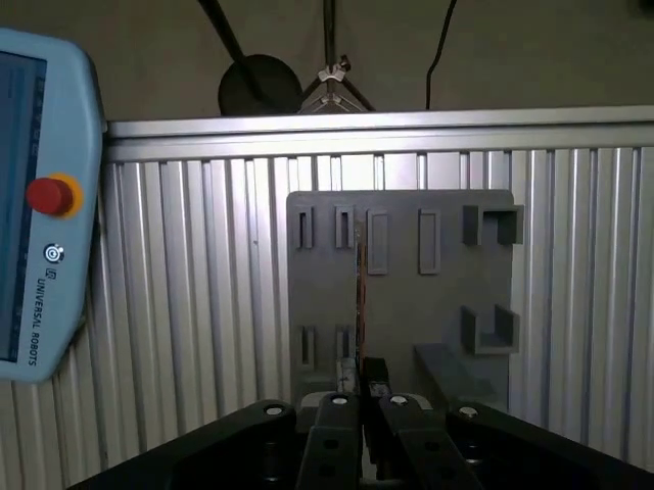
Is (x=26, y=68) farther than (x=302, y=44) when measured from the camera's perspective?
No

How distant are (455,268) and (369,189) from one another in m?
0.107

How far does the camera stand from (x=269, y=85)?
1.122 metres

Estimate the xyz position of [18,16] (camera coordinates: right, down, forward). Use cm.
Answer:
(-94.7, -71.3, 122.9)

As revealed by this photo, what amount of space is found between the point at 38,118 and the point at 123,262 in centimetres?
13.7

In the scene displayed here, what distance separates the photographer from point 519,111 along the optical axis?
1.190 ft

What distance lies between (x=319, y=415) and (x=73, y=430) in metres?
0.400

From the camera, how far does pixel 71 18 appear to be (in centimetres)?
122.6

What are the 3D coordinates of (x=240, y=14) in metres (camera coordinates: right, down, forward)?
(-0.259, -0.699, 1.192)

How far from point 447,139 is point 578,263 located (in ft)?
0.563

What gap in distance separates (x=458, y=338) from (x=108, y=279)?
0.334 m

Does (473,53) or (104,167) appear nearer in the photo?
(104,167)

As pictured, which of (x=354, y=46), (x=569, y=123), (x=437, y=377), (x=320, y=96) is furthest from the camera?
(x=354, y=46)

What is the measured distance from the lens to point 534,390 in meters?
0.389

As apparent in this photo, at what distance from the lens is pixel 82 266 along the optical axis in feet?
1.118

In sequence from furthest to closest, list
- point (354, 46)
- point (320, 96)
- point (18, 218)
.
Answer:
point (354, 46) > point (320, 96) > point (18, 218)

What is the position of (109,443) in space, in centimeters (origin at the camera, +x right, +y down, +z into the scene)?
(-21.5, 19.2, 39.4)

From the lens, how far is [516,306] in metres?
0.381

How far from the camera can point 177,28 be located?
122.0cm

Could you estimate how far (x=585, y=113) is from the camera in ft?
1.187

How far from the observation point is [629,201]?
0.372 meters

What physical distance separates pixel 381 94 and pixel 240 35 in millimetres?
458

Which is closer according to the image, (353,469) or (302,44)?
(353,469)
